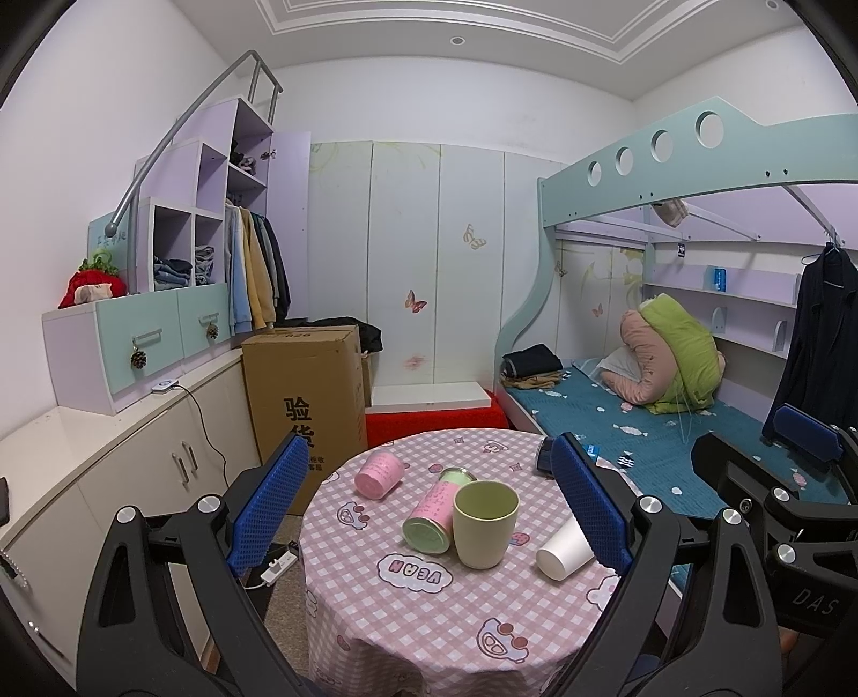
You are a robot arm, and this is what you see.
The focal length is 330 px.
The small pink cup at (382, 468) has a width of 6.2 cm.
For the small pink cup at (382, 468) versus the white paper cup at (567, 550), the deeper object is the small pink cup.
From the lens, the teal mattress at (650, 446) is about 107.3 cm away.
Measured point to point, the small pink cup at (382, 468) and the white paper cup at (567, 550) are 31.7 cm apart.
